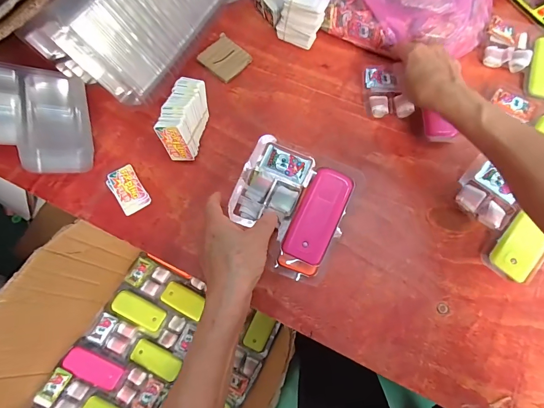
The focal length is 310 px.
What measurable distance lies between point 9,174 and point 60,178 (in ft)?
0.20

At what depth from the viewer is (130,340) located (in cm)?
64.8

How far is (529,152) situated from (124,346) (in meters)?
0.73

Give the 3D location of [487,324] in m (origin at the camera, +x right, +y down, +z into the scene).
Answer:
(0.234, 0.131, 0.310)

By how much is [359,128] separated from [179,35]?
0.882ft

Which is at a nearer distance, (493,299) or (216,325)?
(216,325)

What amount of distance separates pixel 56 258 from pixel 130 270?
150mm

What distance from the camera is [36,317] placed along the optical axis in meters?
0.57

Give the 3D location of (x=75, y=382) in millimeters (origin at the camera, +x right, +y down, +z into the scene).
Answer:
(-362, 335, 614)

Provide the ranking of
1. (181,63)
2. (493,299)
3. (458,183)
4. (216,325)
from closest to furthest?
(216,325) → (493,299) → (458,183) → (181,63)

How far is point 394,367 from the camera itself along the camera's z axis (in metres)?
0.30

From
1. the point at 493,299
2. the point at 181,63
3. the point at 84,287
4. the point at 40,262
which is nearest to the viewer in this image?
the point at 493,299

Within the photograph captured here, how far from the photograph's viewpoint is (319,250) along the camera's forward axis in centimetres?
32.6

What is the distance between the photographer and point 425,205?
36.2 cm

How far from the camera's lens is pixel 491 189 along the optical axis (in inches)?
13.56

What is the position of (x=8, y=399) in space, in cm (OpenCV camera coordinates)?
(-44.2, 33.2, 56.8)

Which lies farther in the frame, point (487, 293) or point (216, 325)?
point (487, 293)

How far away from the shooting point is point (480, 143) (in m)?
0.28

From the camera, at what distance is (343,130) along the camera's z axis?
0.41 metres

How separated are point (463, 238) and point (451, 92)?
168 mm

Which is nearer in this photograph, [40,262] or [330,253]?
[330,253]

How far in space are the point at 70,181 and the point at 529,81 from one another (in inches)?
24.64

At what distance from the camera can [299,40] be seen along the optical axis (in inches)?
17.75
